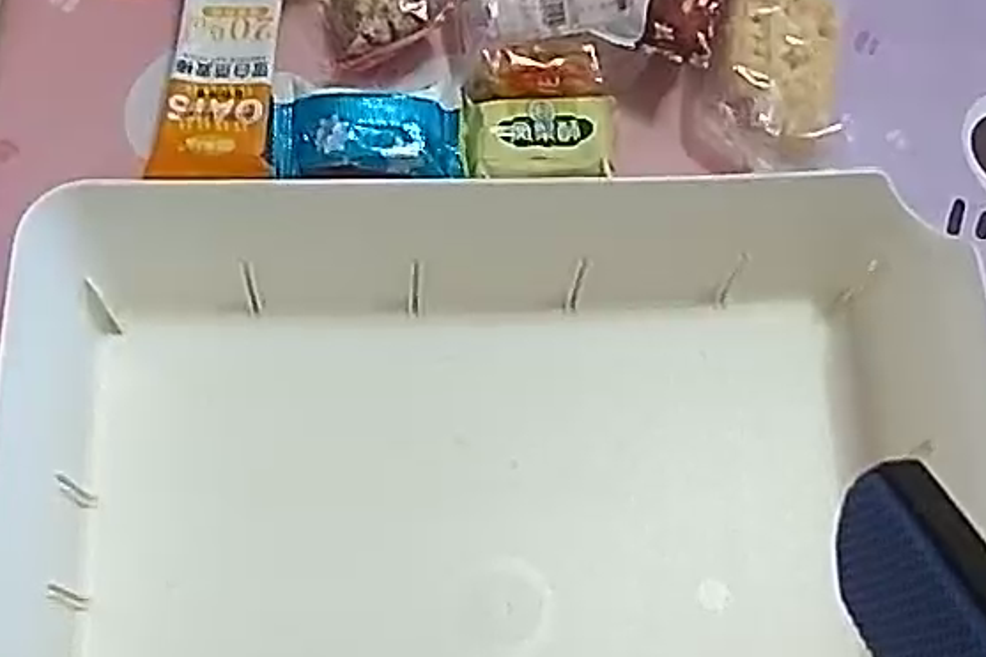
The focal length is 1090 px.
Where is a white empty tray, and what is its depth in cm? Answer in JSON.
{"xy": [34, 560], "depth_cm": 31.1}
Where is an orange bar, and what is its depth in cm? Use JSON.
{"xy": [215, 100], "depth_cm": 43.5}
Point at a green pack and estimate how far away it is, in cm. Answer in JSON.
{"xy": [539, 139], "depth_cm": 42.7}
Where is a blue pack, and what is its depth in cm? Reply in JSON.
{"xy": [365, 135], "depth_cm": 42.1}
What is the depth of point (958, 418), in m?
0.323
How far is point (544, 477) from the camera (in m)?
0.371
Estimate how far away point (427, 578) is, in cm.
35.3
